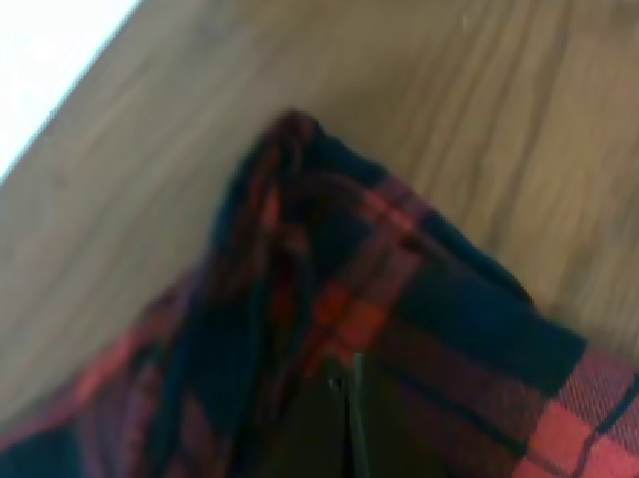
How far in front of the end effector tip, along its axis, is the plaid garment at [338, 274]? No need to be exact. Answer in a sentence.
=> Ignoring sideways offset, the plaid garment at [338, 274] is ahead of the fingertips along the gripper's pointing direction by 7 cm.
